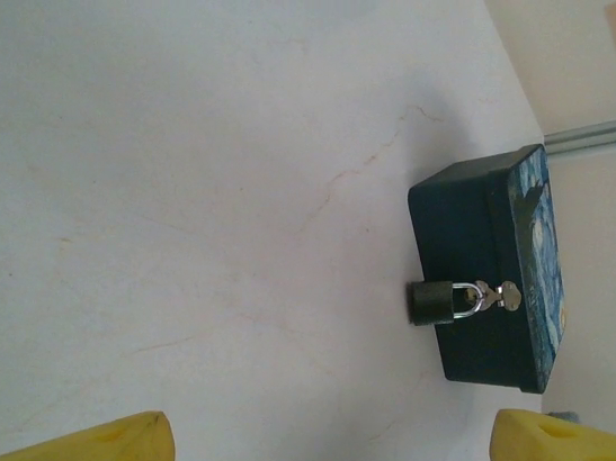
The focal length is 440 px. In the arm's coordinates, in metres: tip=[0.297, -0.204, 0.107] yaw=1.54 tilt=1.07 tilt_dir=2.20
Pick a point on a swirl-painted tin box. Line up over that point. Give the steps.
Swirl-painted tin box: at (482, 214)
Spot straight below the gripper: (103, 394)
Offset right in the image ≈ 0.223 m
Offset up in the image ≈ 0.095 m
Image right, in the arm's axes = (cos(yaw), sin(yaw)) = (cos(1.54), sin(1.54)) = (0.031, 1.000)
Image up, in the arm's axes = (-sin(yaw), cos(yaw)) = (-1.000, 0.031)
Move = offset right × image right + offset up × image up = 0.223 × (0.031, 1.000) + 0.095 × (-1.000, 0.031) = (-0.088, 0.226) m
Goal = tip + move = (0.297, -0.204) + (-0.088, 0.226) = (0.209, 0.022) m
Length of the move = √((-0.088)² + 0.226²) = 0.243 m
Already lined up (within 0.02 m)? 0.243 ≥ 0.02, so no
